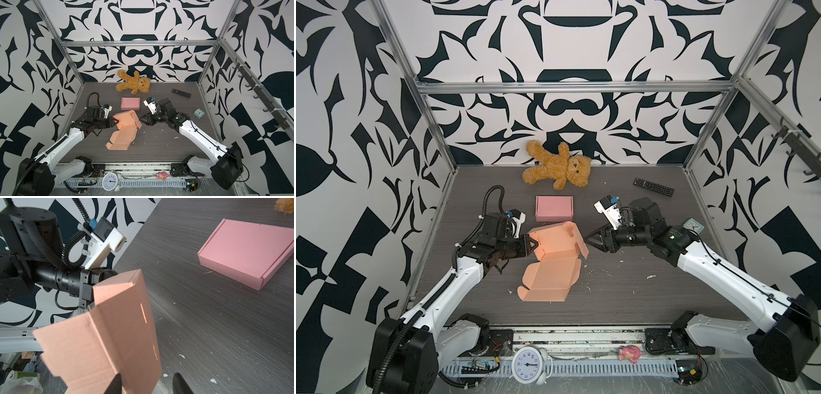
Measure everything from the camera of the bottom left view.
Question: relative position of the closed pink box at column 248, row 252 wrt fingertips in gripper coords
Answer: Along the gripper's own axes, the closed pink box at column 248, row 252 is offset from the fingertips by 0.208 meters right, 0.066 meters up and 0.211 meters forward.

